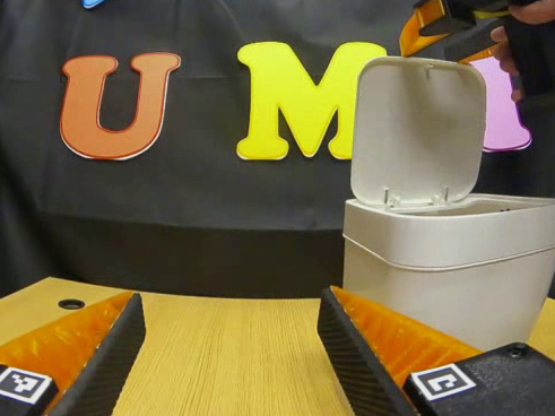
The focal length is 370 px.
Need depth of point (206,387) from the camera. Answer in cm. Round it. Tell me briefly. Point (206,387) has a depth from the camera of 41 cm.
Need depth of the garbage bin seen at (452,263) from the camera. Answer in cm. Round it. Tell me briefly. The garbage bin seen at (452,263) has a depth from the camera of 25 cm.
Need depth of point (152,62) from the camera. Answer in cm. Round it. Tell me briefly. Point (152,62) has a depth from the camera of 73 cm.
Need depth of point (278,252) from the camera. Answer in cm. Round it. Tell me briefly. Point (278,252) has a depth from the camera of 74 cm.
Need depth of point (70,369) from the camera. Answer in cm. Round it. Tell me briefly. Point (70,369) has a depth from the camera of 9 cm.
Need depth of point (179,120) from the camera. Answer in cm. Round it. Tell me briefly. Point (179,120) has a depth from the camera of 74 cm.
